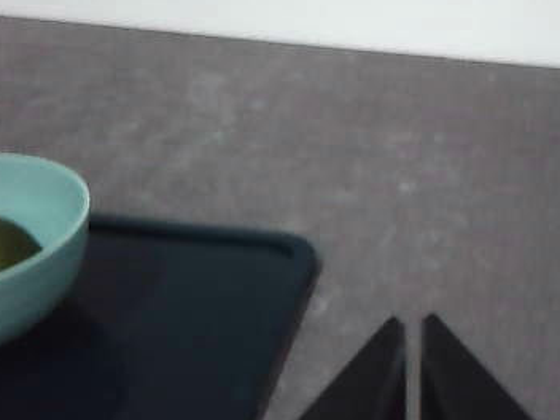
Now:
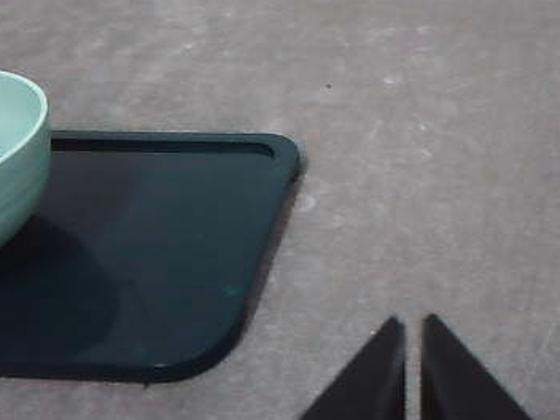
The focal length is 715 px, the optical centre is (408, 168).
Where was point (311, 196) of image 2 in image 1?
[323, 299]
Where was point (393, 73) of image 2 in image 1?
[409, 181]
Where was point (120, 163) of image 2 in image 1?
[145, 250]
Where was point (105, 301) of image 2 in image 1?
[123, 393]
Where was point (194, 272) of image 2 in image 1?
[209, 370]
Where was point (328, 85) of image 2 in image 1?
[346, 187]
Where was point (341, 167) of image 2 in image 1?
[354, 273]
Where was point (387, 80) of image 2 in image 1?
[402, 187]
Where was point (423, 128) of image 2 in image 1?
[435, 239]
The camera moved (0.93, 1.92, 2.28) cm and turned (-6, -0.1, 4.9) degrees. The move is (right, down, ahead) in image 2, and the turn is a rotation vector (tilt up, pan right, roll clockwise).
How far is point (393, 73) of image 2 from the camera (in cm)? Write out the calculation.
In image 1: (409, 181)
Lens distortion: small
Corrected for the turn = (409, 181) rotated by (6, 0.1, -4.9) degrees = (408, 106)
Disparity in y = 106 - 73 = 33 px
Pixels from centre = 106 - 168 = -62 px
Depth = (focal length · move down - pixels from centre · move ahead) / disparity = (715 · 1.92 - (-62) · 2.28) / 33 = (1372.8 - (-141.36)) / 33 = 1514.16 / 33 = 45.9 cm
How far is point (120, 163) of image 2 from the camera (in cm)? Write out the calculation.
In image 1: (145, 250)
Lens distortion: small
Corrected for the turn = (145, 250) rotated by (6, 0.1, -4.9) degrees = (153, 197)
Disparity in y = 197 - 163 = 34 px
Pixels from centre = 197 - 168 = 29 px
Depth = (focal length · move down - pixels from centre · move ahead) / disparity = (715 · 1.92 - 29 · 2.28) / 34 = (1372.8 - 66.12) / 34 = 1306.68 / 34 = 38.4 cm
